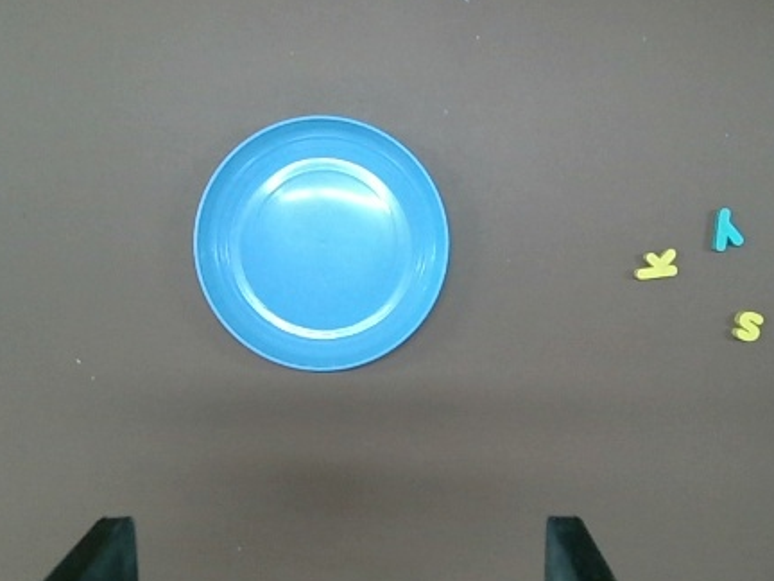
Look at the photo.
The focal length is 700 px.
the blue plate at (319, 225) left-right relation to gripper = Left
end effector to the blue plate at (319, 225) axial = 16 inches
